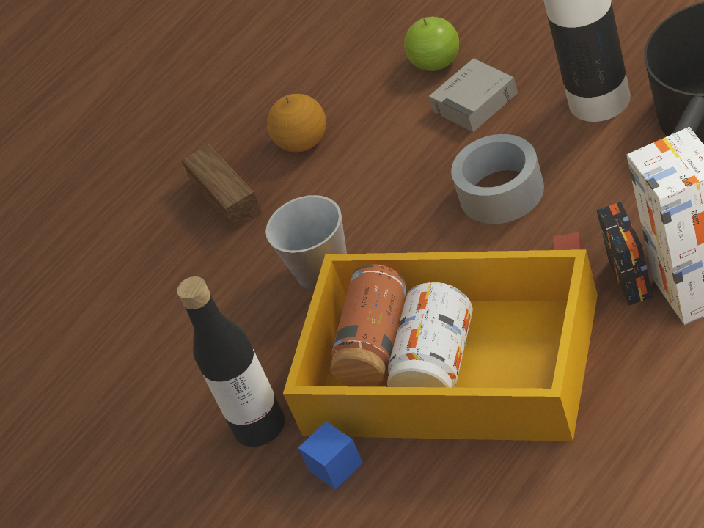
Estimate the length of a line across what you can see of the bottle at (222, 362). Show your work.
True size ≈ 5.8 cm
Edge pixels: (201, 373), (251, 348)
Size in the image = sqrt((251 - 201)^2 + (373 - 348)^2) = 56 px
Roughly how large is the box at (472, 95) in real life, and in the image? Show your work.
True size ≈ 9.0 cm
Edge pixels: (446, 118), (500, 71)
Size in the image = sqrt((500 - 446)^2 + (118 - 71)^2) = 72 px
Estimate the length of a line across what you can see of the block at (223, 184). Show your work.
True size ≈ 4.8 cm
Edge pixels: (207, 199), (236, 173)
Size in the image = sqrt((236 - 207)^2 + (199 - 173)^2) = 39 px
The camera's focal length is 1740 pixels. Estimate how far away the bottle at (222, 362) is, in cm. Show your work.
Distance = focal length * true size / size in the image = 1740 * 5.8 / 56 = 180.2 cm
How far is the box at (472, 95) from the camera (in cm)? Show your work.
Distance = focal length * true size / size in the image = 1740 * 9.0 / 72 = 217.5 cm
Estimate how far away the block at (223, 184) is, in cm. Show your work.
Distance = focal length * true size / size in the image = 1740 * 4.8 / 39 = 214.2 cm
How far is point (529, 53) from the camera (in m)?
2.239
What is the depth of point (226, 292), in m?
2.088
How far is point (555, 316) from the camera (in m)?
1.921
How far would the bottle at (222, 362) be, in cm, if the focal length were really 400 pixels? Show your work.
Distance = focal length * true size / size in the image = 400 * 5.8 / 56 = 41.4 cm
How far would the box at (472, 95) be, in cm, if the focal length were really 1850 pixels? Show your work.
Distance = focal length * true size / size in the image = 1850 * 9.0 / 72 = 231.2 cm
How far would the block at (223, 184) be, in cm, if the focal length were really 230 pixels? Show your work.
Distance = focal length * true size / size in the image = 230 * 4.8 / 39 = 28.3 cm
